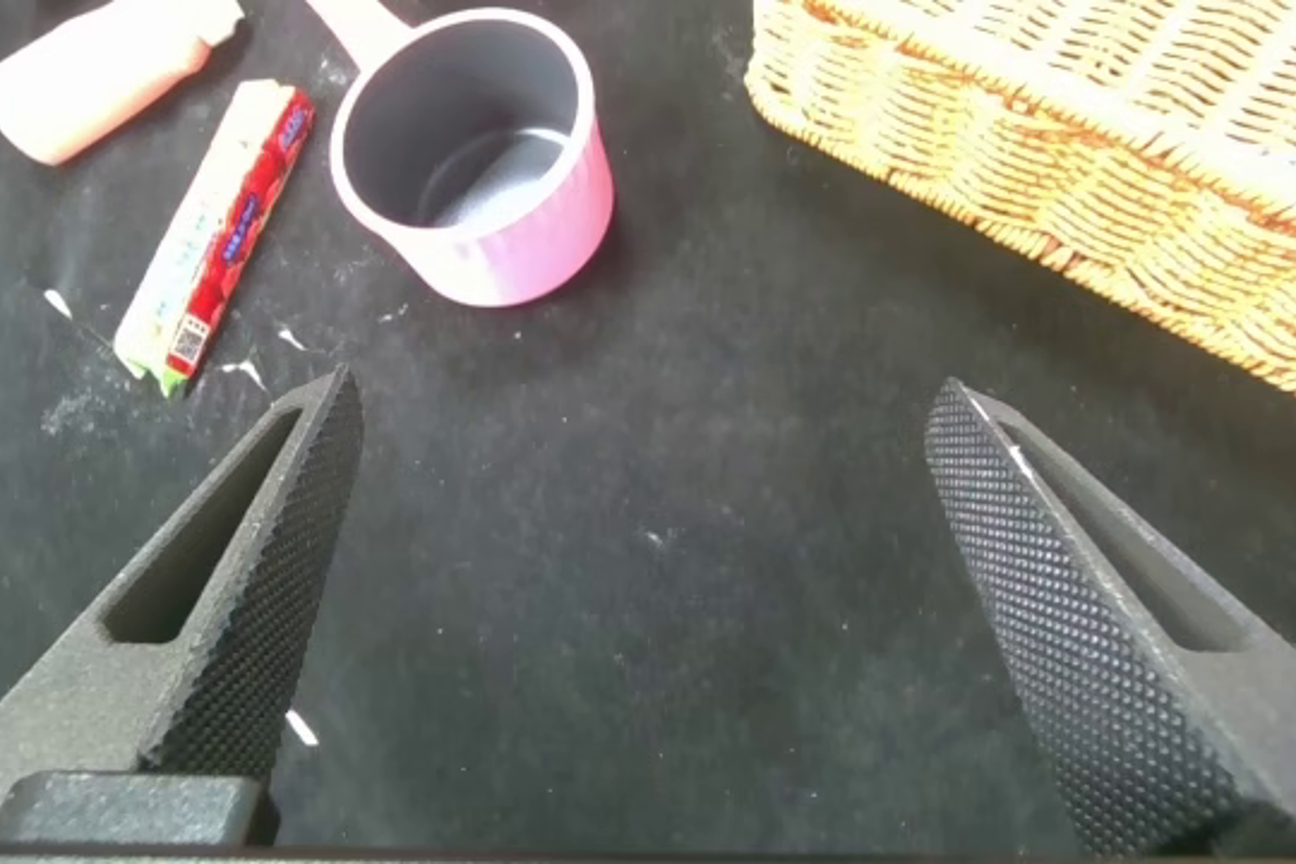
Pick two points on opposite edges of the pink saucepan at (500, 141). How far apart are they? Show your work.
Actual span: about 8.7 cm
Edges: (331, 163), (595, 129)
Span in pixels = sqrt((595 - 331)^2 + (163 - 129)^2) = 266 px
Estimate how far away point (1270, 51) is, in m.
0.244
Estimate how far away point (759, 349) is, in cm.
25.6
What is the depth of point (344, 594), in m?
0.268
